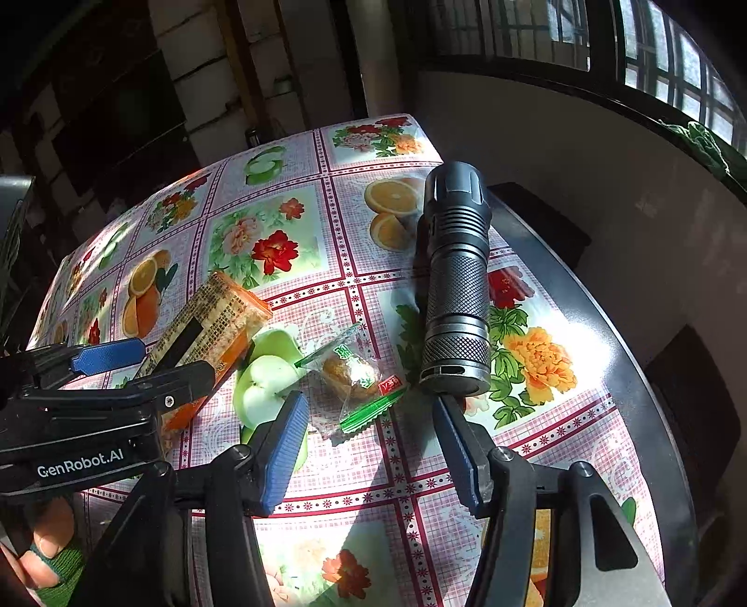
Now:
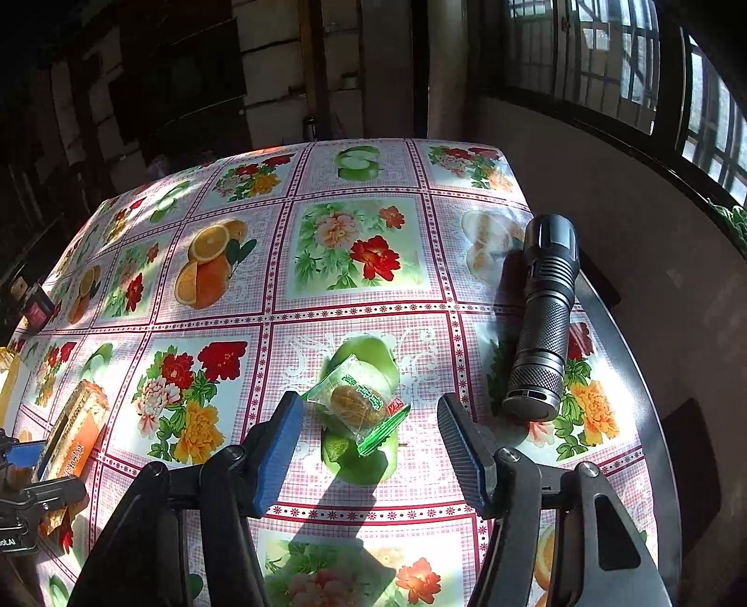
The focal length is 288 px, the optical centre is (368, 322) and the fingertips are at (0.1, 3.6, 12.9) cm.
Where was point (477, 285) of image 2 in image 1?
[382, 253]
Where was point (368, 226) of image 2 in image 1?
[269, 224]
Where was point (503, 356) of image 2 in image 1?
[415, 320]
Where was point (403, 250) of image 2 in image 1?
[301, 237]
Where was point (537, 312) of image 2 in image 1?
[443, 272]
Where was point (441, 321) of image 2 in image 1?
[341, 298]
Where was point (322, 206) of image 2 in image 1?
[230, 216]
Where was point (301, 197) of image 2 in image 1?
[214, 212]
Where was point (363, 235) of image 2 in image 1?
[264, 233]
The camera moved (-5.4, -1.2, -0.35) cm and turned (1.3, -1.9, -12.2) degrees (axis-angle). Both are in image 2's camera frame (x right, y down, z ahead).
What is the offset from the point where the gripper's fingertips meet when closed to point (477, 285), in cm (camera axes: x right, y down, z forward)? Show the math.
In image 1: (382, 253)
Lens distortion: too large to triangulate
Depth by eye ≈ 19.6 cm
Right of the camera ≈ 7.9 cm
Down from the camera ≈ -2.7 cm
Offset = (right, down, depth) − fingertips = (7.9, -2.7, 19.6) − (0.1, 3.6, 12.9) = (7.8, -6.3, 6.7) cm
Between the fingers? no
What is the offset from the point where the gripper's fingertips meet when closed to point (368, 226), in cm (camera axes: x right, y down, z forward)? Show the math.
In image 1: (269, 224)
Lens distortion: too large to triangulate
Depth by eye ≈ 21.8 cm
Right of the camera ≈ 0.0 cm
Down from the camera ≈ -7.6 cm
Offset = (right, down, depth) − fingertips = (0.0, -7.6, 21.8) − (0.1, 3.6, 12.9) = (-0.1, -11.2, 8.9) cm
Between the fingers? no
